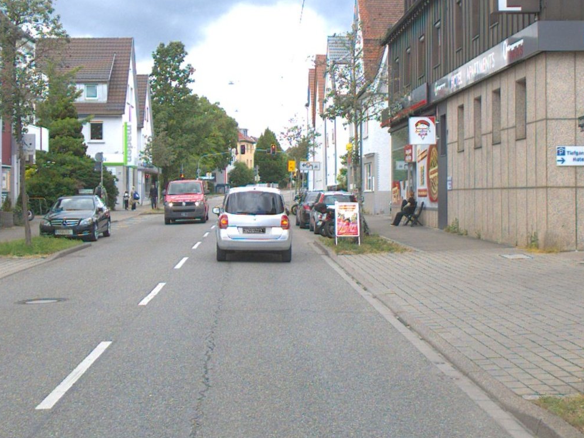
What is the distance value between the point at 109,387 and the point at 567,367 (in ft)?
12.9

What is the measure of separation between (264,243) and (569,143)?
6995 mm

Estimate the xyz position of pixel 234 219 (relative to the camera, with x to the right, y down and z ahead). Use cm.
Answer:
(-122, 1, 1993)

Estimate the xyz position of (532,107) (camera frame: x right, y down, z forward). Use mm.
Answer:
(5504, -2438, 21759)

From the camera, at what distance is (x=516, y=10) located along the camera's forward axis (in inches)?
818

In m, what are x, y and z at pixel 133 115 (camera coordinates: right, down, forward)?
(-12.91, -8.03, 76.80)

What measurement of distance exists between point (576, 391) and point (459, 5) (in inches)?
921

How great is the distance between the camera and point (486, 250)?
22.6m

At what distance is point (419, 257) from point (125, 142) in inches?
2050

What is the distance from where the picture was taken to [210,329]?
35.1 ft

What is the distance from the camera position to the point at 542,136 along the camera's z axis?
21230 millimetres

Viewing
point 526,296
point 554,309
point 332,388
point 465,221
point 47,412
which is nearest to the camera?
point 47,412

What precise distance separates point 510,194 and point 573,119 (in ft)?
11.2

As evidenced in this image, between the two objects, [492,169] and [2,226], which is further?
[2,226]

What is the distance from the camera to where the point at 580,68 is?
2076 cm

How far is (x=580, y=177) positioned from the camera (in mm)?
20818

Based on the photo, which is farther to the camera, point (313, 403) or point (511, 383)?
point (511, 383)

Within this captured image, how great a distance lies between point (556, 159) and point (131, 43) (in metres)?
58.1

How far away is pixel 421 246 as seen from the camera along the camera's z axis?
25.1m

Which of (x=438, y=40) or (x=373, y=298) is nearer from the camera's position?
(x=373, y=298)

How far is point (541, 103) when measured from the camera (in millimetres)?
21212

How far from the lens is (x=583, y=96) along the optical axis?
2075 centimetres

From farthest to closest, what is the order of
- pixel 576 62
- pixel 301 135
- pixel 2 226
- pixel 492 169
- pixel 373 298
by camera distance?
pixel 301 135, pixel 2 226, pixel 492 169, pixel 576 62, pixel 373 298
